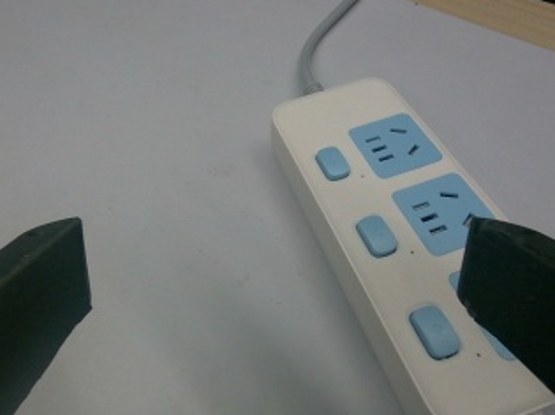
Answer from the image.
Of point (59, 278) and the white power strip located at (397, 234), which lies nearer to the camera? point (59, 278)
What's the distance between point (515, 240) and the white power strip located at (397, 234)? 3.3 inches
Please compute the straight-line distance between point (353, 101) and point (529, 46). 6.1 inches
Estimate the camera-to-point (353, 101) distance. 8.3 inches
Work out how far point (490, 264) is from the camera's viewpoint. 3.4 inches
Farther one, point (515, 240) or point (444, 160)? point (444, 160)
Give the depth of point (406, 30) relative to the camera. 11.4 inches
